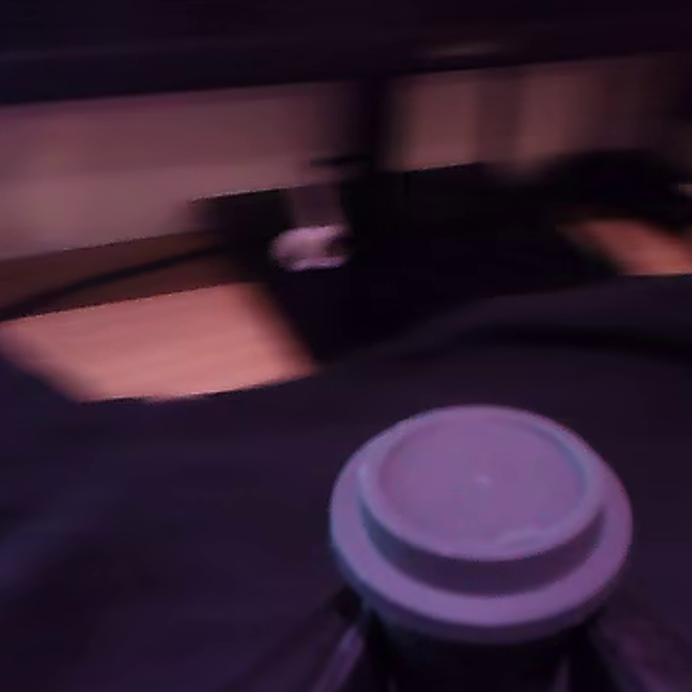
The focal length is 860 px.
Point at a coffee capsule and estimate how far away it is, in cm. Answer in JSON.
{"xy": [483, 518], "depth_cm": 9.5}
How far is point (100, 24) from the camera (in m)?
0.29
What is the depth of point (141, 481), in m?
0.28
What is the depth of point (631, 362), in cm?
35.0
